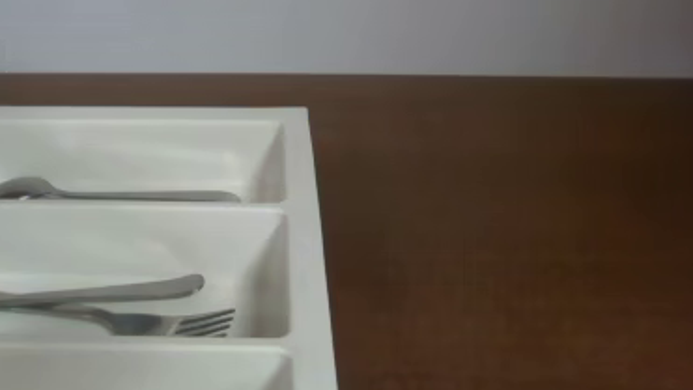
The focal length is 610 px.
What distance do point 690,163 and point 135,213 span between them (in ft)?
1.407

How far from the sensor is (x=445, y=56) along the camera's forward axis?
626 millimetres

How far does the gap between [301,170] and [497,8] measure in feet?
1.092

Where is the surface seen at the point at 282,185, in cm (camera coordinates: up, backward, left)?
(0.5, -35.9, 3.8)

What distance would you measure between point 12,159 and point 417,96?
0.359m

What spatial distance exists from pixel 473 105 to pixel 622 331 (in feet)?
0.903

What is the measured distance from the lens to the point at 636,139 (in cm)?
54.6

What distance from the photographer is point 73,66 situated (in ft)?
1.907

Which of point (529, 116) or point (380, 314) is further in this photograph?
point (529, 116)

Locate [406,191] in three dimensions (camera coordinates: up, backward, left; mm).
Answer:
(2, -449, -41)

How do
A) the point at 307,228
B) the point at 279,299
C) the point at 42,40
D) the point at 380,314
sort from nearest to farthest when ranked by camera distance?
the point at 279,299 → the point at 307,228 → the point at 380,314 → the point at 42,40

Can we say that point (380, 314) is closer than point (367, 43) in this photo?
Yes

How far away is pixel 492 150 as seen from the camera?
51.0cm

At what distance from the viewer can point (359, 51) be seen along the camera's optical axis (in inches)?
24.05

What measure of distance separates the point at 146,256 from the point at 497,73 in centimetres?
43.0

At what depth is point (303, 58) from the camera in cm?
60.8

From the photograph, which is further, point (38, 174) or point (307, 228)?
point (38, 174)

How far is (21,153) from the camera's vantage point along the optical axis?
401mm

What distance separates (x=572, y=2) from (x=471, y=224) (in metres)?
0.300

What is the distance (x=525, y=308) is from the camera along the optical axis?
36.1 centimetres

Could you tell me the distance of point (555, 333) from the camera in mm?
347

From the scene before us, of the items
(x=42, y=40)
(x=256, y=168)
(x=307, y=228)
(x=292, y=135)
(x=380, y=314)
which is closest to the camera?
(x=307, y=228)

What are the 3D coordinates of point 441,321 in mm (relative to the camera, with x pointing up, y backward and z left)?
(-70, -345, -51)
